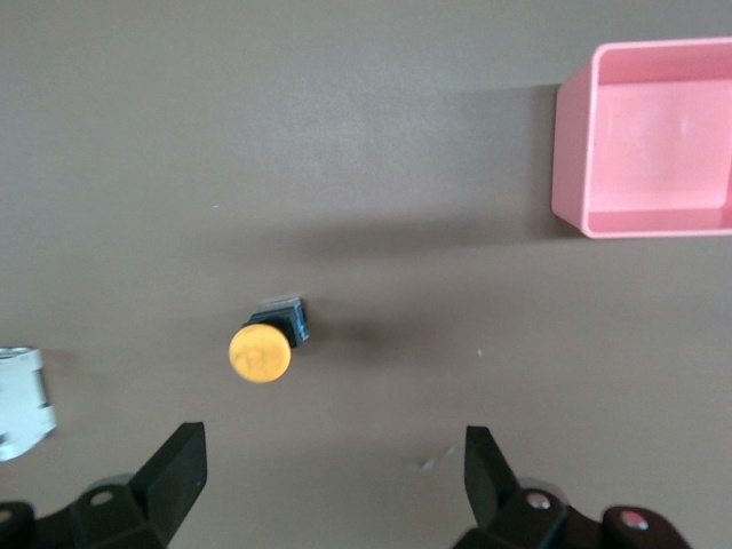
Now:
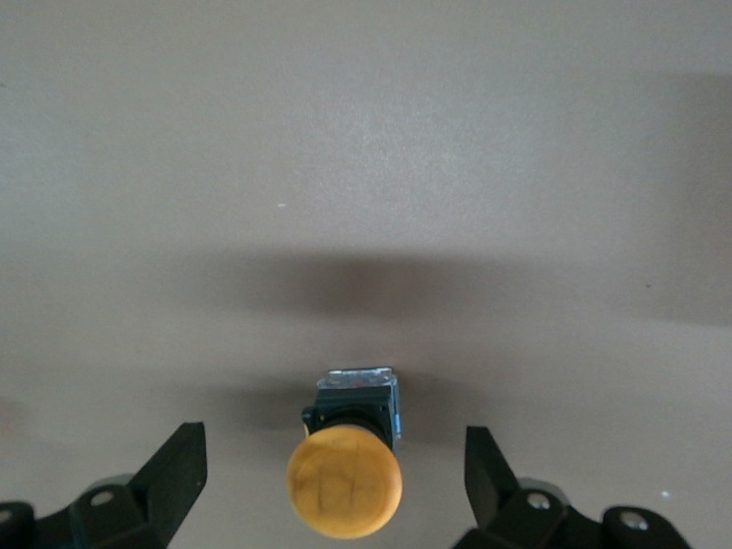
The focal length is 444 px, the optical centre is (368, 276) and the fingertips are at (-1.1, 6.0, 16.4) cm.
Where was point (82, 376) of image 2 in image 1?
[111, 328]
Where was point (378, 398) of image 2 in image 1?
[285, 313]
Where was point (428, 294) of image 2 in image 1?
[315, 248]
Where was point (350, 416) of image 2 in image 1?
[265, 321]
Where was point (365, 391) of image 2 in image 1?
[279, 310]
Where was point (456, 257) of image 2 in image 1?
[328, 224]
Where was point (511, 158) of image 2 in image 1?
[349, 159]
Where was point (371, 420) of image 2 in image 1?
[277, 323]
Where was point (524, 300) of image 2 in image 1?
[373, 244]
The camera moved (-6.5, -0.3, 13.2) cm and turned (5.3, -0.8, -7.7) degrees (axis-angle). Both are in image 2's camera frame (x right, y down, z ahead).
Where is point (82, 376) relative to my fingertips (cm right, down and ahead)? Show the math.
Match in image 1: (111, 328)
Lens distortion: small
Corrected for the turn = (111, 328) rotated by (-5.3, 0.8, 7.7) degrees = (109, 335)
Disparity in y = 335 - 376 = -41 px
Pixels from centre = 335 - 276 = 59 px
Depth = (focal length * move down - pixels from centre * move ahead) / disparity = (444 * (-0.3) - 59 * 13.2) / (-41) = (-133.2 - 778.8) / (-41) = -912 / (-41) = 22.2 cm
Right of the camera: about -14.5 cm
Down from the camera: about 5.1 cm
From the fingertips = (right, down, depth) - fingertips = (-14.5, 5.1, 22.2) - (-1.1, 6.0, 16.4) = (-13.4, -0.9, 5.8) cm
Is that point where the fingertips would close? no
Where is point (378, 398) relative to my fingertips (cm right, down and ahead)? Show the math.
Match in image 1: (285, 313)
Lens distortion: small
Corrected for the turn = (285, 313) rotated by (-5.3, 0.8, 7.7) degrees = (284, 343)
Disparity in x = 284 - 378 = -94 px
Pixels from centre = 284 - 368 = -84 px
Depth = (focal length * move right - pixels from centre * move ahead) / disparity = (444 * (-6.5) - (-84) * 13.2) / (-94) = (-2886 - (-1108.8)) / (-94) = -1777.2 / (-94) = 18.9 cm
Right of the camera = (x - centre x) * depth / focal length = (378 - 368) * 18.9 / 444 = 0.4 cm
Down from the camera = (y - centre y) * depth / focal length = (398 - 276) * 18.9 / 444 = 5.2 cm
From the fingertips = (right, down, depth) - fingertips = (0.4, 5.2, 18.9) - (-1.1, 6.0, 16.4) = (1.5, -0.8, 2.5) cm
Is that point where the fingertips would close? no
